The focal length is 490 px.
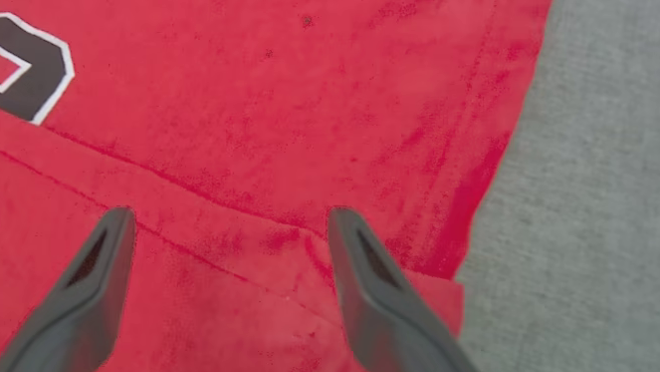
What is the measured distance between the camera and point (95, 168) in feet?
0.494

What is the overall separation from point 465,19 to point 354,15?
0.125 feet

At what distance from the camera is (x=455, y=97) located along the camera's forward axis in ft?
0.565

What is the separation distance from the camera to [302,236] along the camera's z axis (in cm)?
15.0

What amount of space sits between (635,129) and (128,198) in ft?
0.540

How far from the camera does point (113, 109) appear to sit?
0.160 metres

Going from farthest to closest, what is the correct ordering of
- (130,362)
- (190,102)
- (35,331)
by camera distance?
(190,102) > (130,362) > (35,331)

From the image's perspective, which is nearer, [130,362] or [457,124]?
[130,362]

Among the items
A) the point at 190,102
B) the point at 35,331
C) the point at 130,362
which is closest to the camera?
the point at 35,331

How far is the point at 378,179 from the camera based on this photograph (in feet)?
0.523

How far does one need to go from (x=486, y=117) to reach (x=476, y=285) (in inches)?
2.13

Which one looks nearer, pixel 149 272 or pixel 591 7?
pixel 149 272

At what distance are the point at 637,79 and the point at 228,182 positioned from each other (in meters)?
0.141

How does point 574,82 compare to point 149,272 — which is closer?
point 149,272

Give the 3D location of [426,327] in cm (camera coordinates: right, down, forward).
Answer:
(1.5, 2.2, 8.1)

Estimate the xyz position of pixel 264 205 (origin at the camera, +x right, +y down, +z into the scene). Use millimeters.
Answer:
(-21, 6, 154)

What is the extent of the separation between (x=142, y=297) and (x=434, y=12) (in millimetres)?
141

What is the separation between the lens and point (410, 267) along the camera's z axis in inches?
5.88

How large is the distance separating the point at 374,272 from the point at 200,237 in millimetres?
72

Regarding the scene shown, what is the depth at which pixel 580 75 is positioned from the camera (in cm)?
18.3

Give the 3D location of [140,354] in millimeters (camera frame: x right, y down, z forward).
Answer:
(-55, 49, 134)

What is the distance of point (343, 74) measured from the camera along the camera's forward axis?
173 mm

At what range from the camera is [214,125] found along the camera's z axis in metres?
0.161
